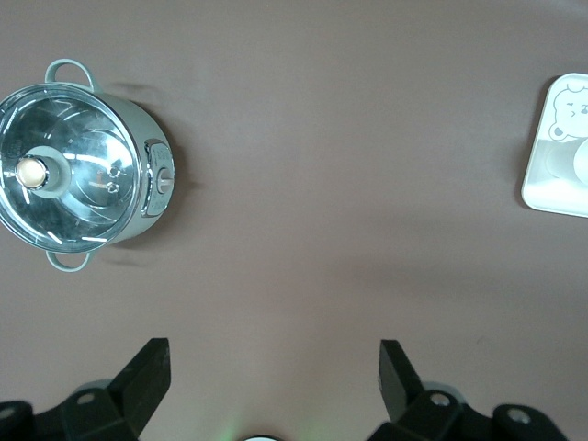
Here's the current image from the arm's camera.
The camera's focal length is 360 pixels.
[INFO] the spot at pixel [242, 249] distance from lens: 64.9 centimetres.
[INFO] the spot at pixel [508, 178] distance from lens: 60.2 centimetres.
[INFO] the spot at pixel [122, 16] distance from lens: 59.2 centimetres.
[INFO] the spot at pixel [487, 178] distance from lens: 60.4 centimetres.
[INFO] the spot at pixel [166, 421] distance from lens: 71.9 centimetres.
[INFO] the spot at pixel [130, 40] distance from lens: 59.8 centimetres.
